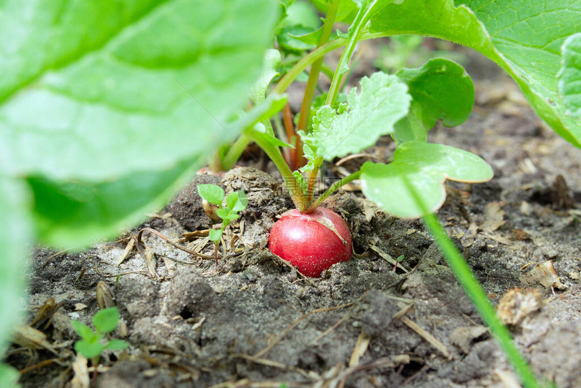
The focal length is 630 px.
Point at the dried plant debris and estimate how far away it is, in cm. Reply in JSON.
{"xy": [518, 305], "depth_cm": 18.8}
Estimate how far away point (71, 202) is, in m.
0.17
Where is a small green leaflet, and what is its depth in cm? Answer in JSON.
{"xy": [420, 176], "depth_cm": 18.6}
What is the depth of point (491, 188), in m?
0.30
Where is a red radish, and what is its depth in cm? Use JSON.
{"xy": [311, 240], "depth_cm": 21.3}
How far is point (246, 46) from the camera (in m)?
0.16
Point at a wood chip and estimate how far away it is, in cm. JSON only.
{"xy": [542, 276], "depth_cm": 22.0}
